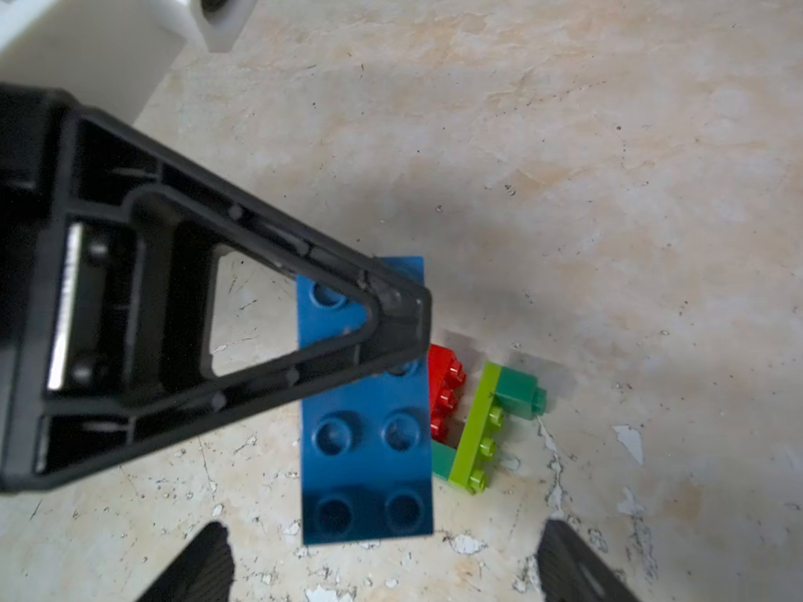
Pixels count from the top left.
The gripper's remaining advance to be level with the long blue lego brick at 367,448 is 2 centimetres.
